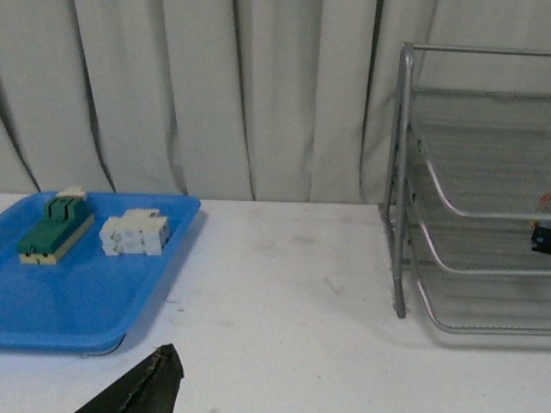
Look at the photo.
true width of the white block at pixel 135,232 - 8.6 cm.
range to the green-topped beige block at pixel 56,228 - 62.0 cm.
